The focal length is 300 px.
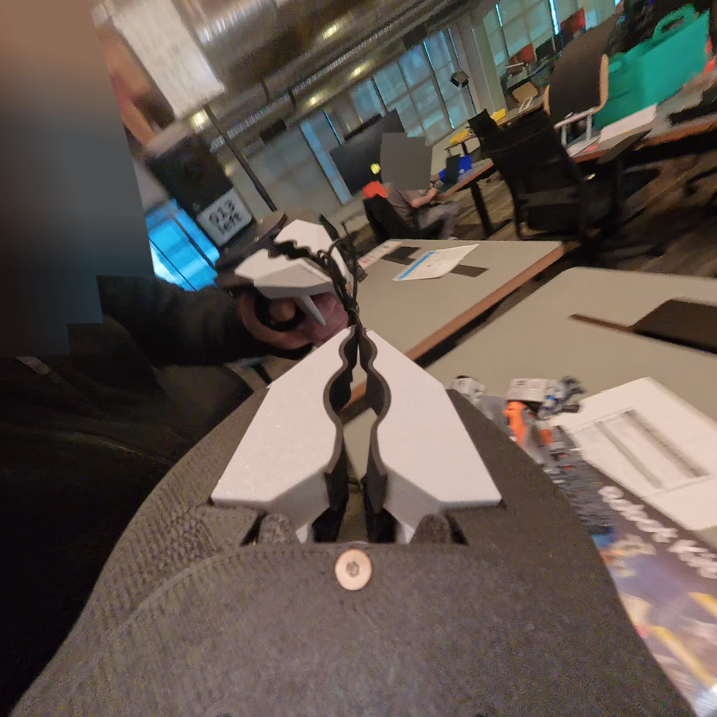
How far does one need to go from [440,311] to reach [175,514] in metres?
0.855

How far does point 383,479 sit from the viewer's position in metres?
0.071

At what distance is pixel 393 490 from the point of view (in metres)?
0.070

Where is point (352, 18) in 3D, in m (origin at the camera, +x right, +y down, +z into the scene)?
(-0.097, -5.017, 4.520)

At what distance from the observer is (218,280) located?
23.1 centimetres

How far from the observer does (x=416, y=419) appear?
0.275ft

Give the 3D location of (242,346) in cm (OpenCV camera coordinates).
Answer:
(-14.2, -1.4, 37.0)

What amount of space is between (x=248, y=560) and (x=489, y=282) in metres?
0.905

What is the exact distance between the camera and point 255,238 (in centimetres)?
24.6

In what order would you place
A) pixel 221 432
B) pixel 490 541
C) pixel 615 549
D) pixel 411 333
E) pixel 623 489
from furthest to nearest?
pixel 411 333
pixel 623 489
pixel 615 549
pixel 221 432
pixel 490 541

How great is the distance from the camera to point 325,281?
0.164m

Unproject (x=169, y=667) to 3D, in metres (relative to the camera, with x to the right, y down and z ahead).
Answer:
(-0.025, 0.040, 0.039)

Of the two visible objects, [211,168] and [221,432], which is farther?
[211,168]

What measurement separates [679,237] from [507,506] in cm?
265.1

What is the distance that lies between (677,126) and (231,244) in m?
2.067

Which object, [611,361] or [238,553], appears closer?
[238,553]

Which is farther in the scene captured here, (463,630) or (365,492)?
(365,492)

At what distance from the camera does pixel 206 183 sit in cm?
23.0

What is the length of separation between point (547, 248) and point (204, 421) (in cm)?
90.6

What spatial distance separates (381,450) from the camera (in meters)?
0.075

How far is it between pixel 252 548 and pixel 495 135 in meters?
2.061

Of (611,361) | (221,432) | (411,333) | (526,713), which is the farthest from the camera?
(411,333)

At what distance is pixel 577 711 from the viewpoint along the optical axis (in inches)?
1.45
